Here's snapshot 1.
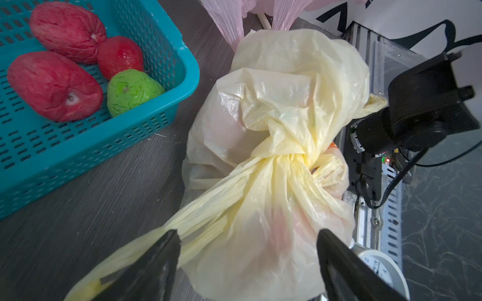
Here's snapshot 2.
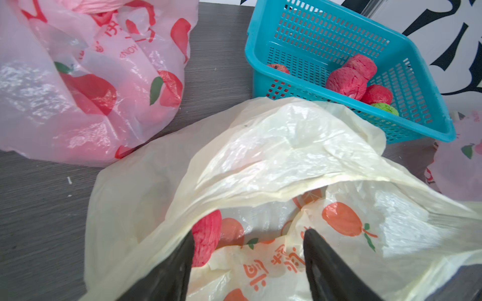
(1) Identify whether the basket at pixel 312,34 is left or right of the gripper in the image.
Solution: right
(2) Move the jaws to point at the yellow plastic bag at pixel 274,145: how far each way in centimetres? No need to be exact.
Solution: 2 to the right and 4 up
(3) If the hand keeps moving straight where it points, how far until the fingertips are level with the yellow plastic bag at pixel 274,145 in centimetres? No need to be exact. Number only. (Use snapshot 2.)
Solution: 4
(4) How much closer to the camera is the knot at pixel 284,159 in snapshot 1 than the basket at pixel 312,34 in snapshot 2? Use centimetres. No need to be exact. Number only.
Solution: 27
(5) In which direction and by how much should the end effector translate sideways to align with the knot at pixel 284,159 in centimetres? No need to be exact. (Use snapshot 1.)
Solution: 3 to the right
